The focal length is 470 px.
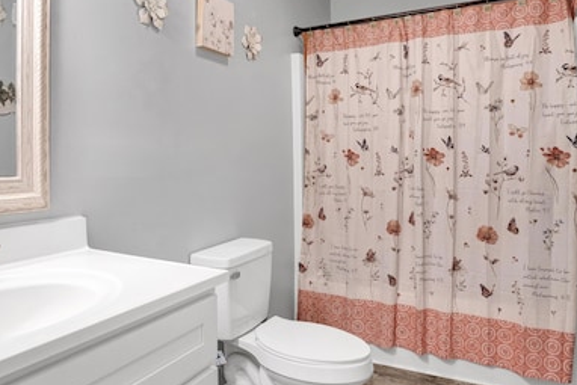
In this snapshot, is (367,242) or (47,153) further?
(367,242)

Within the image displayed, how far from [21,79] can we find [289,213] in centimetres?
185

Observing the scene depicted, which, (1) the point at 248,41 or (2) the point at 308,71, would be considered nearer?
(1) the point at 248,41

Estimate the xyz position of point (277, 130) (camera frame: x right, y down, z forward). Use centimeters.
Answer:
(-8, -36, 270)

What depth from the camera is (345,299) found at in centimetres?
281

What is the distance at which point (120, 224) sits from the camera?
1.58 metres

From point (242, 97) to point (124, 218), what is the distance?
3.24 ft

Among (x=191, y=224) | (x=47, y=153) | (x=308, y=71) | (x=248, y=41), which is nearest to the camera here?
(x=47, y=153)

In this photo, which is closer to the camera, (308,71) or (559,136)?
(559,136)

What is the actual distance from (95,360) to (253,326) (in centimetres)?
134

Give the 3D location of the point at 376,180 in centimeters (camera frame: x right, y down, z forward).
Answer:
(48, -7, 271)

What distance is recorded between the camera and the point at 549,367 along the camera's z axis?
244 centimetres

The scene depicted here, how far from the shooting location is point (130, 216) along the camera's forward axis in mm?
1623

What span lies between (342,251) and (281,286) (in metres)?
0.41

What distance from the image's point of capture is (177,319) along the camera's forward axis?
106cm

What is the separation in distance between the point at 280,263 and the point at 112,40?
5.36 ft

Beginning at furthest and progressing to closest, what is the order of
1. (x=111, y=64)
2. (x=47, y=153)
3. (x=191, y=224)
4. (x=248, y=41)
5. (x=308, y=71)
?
(x=308, y=71) > (x=248, y=41) > (x=191, y=224) > (x=111, y=64) > (x=47, y=153)

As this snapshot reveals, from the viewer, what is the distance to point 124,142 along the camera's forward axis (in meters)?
1.58

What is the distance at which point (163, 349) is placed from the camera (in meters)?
1.03

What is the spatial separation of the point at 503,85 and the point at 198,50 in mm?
1527

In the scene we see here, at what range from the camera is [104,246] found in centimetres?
152

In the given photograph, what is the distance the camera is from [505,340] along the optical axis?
99.4 inches

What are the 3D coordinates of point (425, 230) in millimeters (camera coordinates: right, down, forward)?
(715, 199, 2628)
